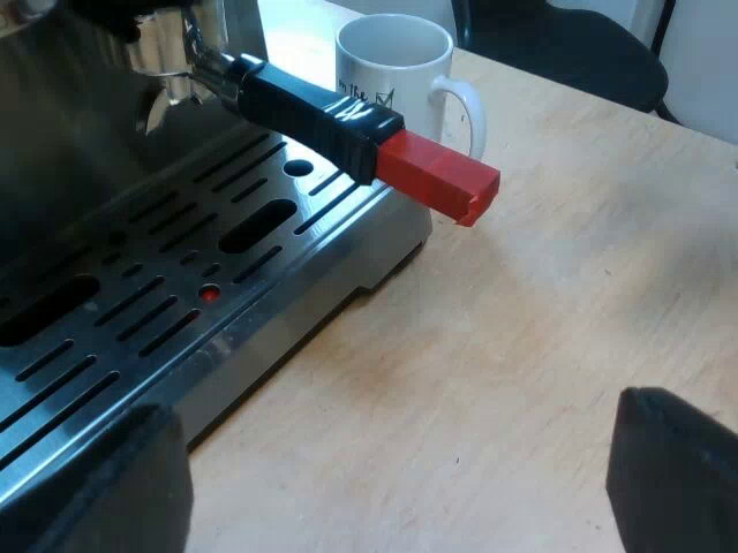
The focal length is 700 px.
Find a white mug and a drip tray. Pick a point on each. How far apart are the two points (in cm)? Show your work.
White mug: pixel (393, 57), depth ~ 51.9 cm
Drip tray: pixel (173, 296), depth ~ 35.3 cm
Gap in the image plane ~ 21.1 cm
Depth gap = 51.9 - 35.3 = 16.6 cm
Total distance = sqrt(gap in the image plane**2 + depth gap**2) = sqrt(21.1**2 + 16.6**2) = 26.8 cm
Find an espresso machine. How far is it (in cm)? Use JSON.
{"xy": [180, 241], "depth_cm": 38.3}
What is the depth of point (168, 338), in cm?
33.9
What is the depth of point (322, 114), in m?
0.289
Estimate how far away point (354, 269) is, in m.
0.398
